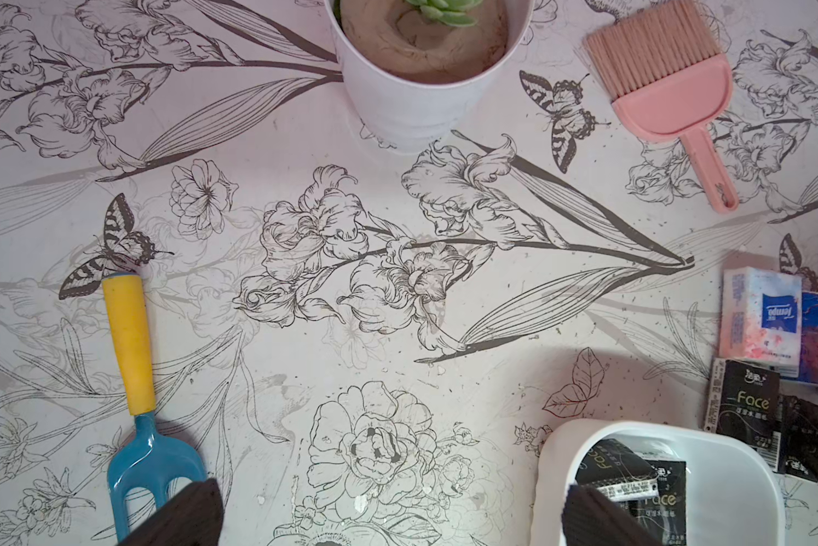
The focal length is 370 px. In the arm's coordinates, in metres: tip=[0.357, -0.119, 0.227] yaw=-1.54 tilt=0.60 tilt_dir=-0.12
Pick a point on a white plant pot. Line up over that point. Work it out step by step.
White plant pot: pixel (409, 112)
Spot straight below the gripper: (373, 394)
Gap right in the image: about 0.020 m
Gap up in the image: about 0.180 m
Image right, in the arm's axes = (cos(yaw), sin(yaw)) = (cos(-1.54), sin(-1.54)) = (0.031, -1.000)
Image up, in the arm's axes = (-sin(yaw), cos(yaw)) = (1.000, 0.031)
Move = gap right * image right + gap up * image up = 0.020 * (0.031, -1.000) + 0.180 * (1.000, 0.031) = (0.181, -0.014) m
Goal = tip + move = (0.357, -0.119) + (0.181, -0.014) = (0.538, -0.133) m
Distance to move = sqrt(0.181^2 + (-0.014)^2) = 0.182 m
Lined up before moving (within 0.02 m)? 0.182 >= 0.02, so no
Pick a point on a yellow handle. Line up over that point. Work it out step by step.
Yellow handle: pixel (125, 296)
Spot straight below the gripper: (373, 394)
Gap right in the image: about -0.191 m
Gap up in the image: about 0.073 m
Image right, in the arm's axes = (cos(yaw), sin(yaw)) = (cos(-1.54), sin(-1.54)) = (0.031, -1.000)
Image up, in the arm's axes = (-sin(yaw), cos(yaw)) = (1.000, 0.031)
Move = gap right * image right + gap up * image up = -0.191 * (0.031, -1.000) + 0.073 * (1.000, 0.031) = (0.067, 0.193) m
Goal = tip + move = (0.357, -0.119) + (0.067, 0.193) = (0.424, 0.074) m
Distance to move = sqrt(0.067^2 + 0.193^2) = 0.204 m
Lined up before moving (within 0.02 m)? 0.204 >= 0.02, so no
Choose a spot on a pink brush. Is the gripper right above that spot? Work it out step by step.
Pink brush: pixel (661, 63)
Spot straight below the gripper: (373, 394)
Gap right in the image: about 0.272 m
Gap up in the image: about 0.287 m
Image right, in the arm's axes = (cos(yaw), sin(yaw)) = (cos(-1.54), sin(-1.54)) = (0.031, -1.000)
Image up, in the arm's axes = (-sin(yaw), cos(yaw)) = (1.000, 0.031)
Move = gap right * image right + gap up * image up = 0.272 * (0.031, -1.000) + 0.287 * (1.000, 0.031) = (0.295, -0.263) m
Goal = tip + move = (0.357, -0.119) + (0.295, -0.263) = (0.652, -0.382) m
Distance to move = sqrt(0.295^2 + (-0.263)^2) = 0.395 m
Lined up (within 0.02 m)? 0.395 >= 0.02, so no
